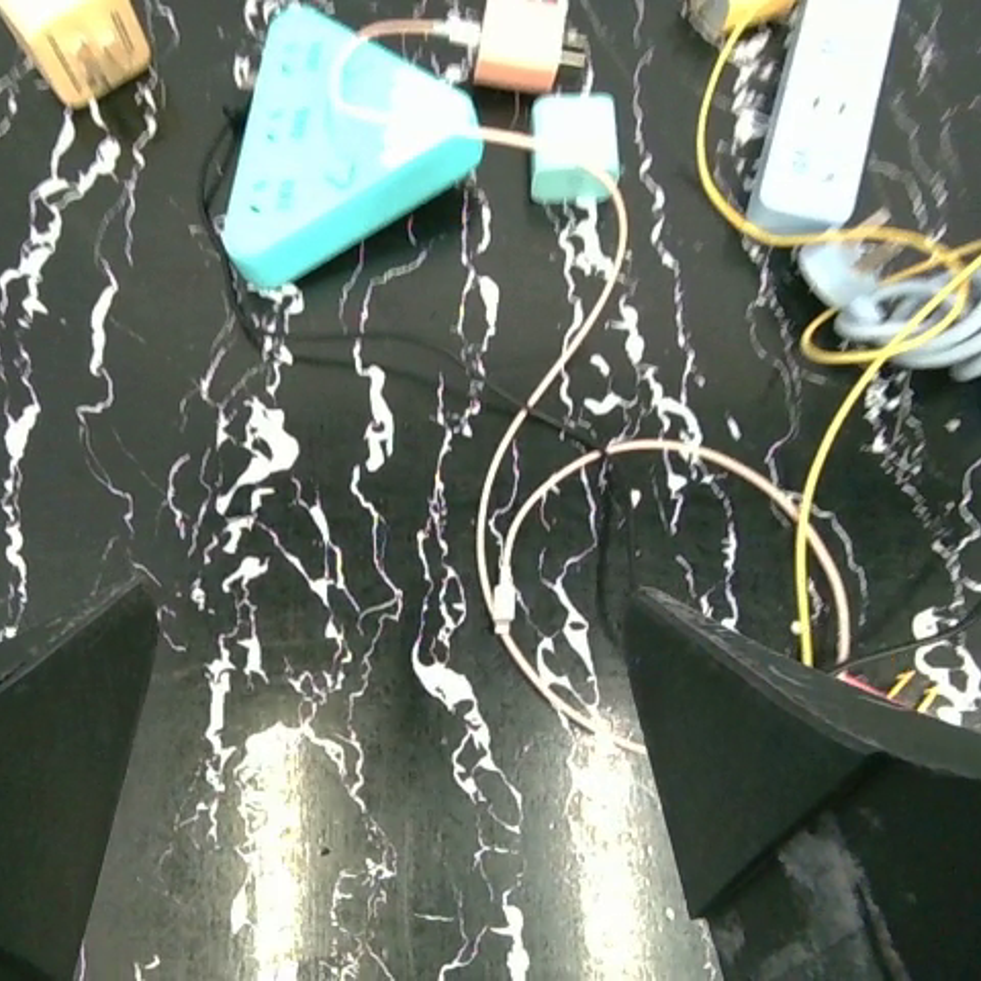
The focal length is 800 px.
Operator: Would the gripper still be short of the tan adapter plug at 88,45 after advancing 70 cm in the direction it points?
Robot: No
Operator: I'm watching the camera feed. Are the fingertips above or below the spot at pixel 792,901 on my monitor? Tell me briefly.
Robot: The fingertips appear above the spot at pixel 792,901 in the photo.
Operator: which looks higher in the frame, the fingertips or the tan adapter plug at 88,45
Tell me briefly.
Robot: The tan adapter plug at 88,45 is higher in the frame.
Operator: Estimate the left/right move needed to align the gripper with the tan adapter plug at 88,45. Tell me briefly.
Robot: Estimate: 16 cm left.
